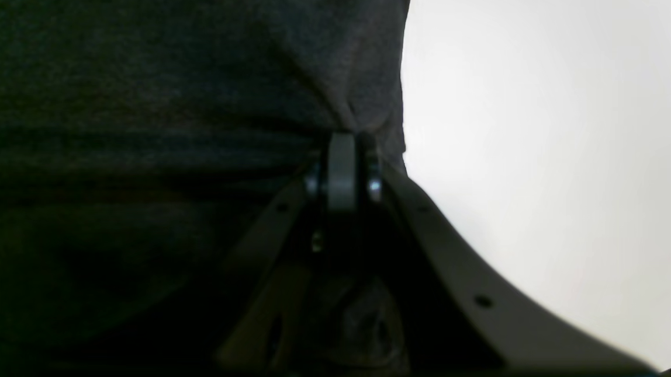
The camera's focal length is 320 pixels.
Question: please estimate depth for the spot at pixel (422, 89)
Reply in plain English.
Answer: The spot at pixel (422, 89) appears at a camera distance of 15.1 centimetres.

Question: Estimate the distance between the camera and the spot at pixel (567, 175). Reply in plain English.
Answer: The spot at pixel (567, 175) lies at roughly 16.2 centimetres from the camera.

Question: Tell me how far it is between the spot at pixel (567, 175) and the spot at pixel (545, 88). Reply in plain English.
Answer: A straight line from the spot at pixel (567, 175) to the spot at pixel (545, 88) would be 4.7 centimetres long.

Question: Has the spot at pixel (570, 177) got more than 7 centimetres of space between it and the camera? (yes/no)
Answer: Yes.

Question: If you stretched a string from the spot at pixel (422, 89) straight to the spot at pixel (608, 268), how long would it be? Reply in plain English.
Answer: A string stretched from the spot at pixel (422, 89) to the spot at pixel (608, 268) would measure 14.4 centimetres.

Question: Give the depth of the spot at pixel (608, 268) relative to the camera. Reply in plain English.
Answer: From the viewpoint of this photo, the spot at pixel (608, 268) is 16.9 centimetres away.

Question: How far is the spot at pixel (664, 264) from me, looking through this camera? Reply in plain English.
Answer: The spot at pixel (664, 264) appears at a camera distance of 17.3 centimetres.

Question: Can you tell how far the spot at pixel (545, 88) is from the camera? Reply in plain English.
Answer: From the viewpoint of this photo, the spot at pixel (545, 88) is 15.7 centimetres away.

